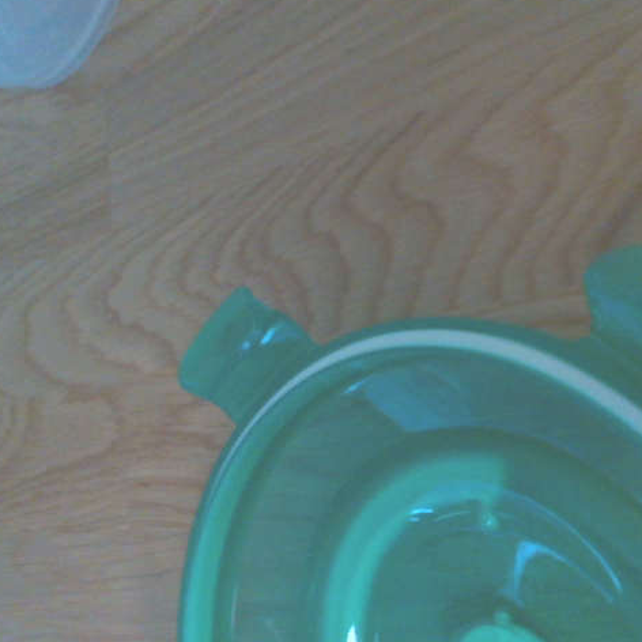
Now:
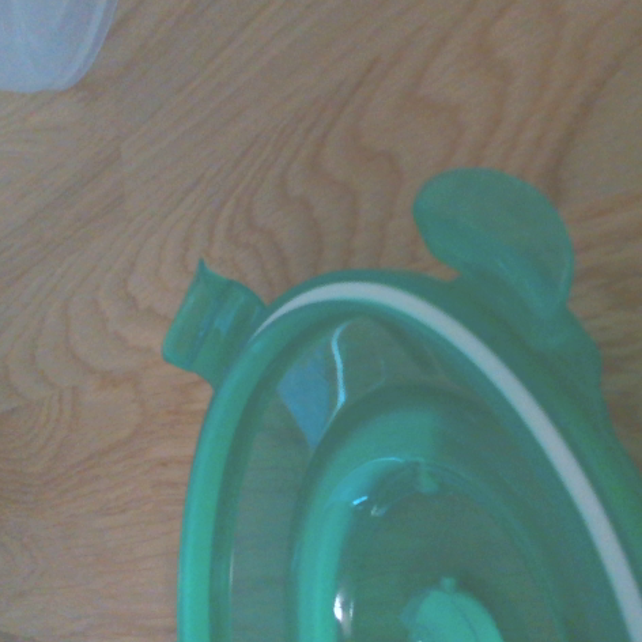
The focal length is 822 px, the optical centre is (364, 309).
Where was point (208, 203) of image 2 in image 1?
[216, 227]
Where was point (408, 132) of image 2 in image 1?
[453, 186]
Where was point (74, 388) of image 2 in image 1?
[32, 398]
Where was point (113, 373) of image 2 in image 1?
[85, 386]
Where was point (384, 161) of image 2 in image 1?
[424, 210]
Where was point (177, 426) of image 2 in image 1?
[163, 445]
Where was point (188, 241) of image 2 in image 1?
[188, 262]
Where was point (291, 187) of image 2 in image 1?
[316, 222]
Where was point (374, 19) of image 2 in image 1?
[421, 75]
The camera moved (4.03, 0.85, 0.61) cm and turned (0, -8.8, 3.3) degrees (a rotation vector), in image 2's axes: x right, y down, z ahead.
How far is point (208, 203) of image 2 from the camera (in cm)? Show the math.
Same point in image 1: (216, 227)
Lens distortion: small
Without the rotation = (216, 227) rotated by (0, 8.8, -3.3) degrees = (339, 233)
Disparity in x = 339 - 208 = 131 px
Pixels from centre = 339 - 364 = -25 px
Depth = (focal length * move right - pixels from centre * move ahead) / disparity = (822 * 4.03 - (-25) * 0.61) / 131 = (3312.66 - (-15.25)) / 131 = 3327.91 / 131 = 25.4 cm
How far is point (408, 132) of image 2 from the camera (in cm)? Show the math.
Same point in image 1: (453, 186)
Lens distortion: small
Without the rotation = (453, 186) rotated by (0, 8.8, -3.3) degrees = (576, 174)
Disparity in x = 576 - 408 = 168 px
Pixels from centre = 576 - 364 = 212 px
Depth = (focal length * move right - pixels from centre * move ahead) / disparity = (822 * 4.03 - 212 * 0.61) / 168 = (3312.66 - 129.32) / 168 = 3183.34 / 168 = 18.9 cm
